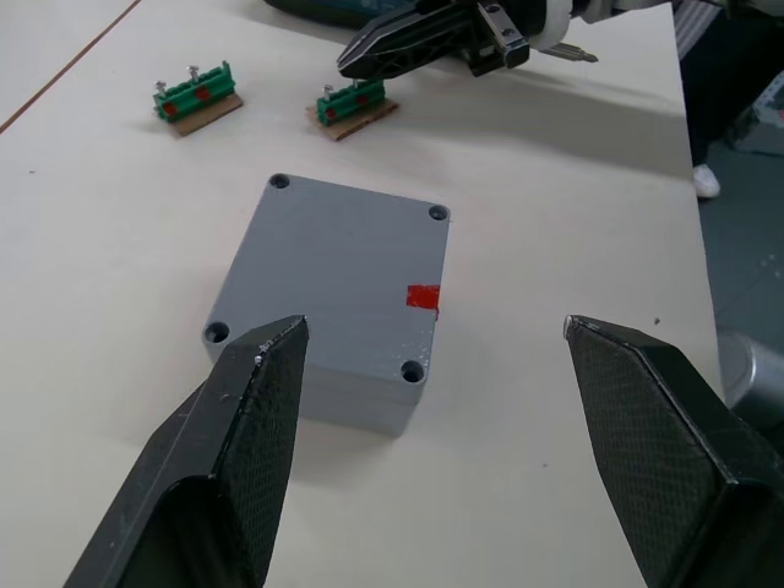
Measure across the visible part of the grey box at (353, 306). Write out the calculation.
True size ≈ 7.0 cm
Edges: (225, 281), (434, 323)
Size in pixels = √((434 - 225)² + (323 - 281)²) = 213 px
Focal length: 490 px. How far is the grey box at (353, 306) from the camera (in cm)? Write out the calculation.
Distance from the camera = focal length × true size / size in pixels = 490 × 7.0 / 213 = 16.1 cm
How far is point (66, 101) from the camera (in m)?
0.277
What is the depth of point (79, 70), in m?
0.293
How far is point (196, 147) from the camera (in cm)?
26.6
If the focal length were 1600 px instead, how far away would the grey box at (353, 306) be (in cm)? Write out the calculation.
Distance from the camera = focal length × true size / size in pixels = 1600 × 7.0 / 213 = 52.6 cm
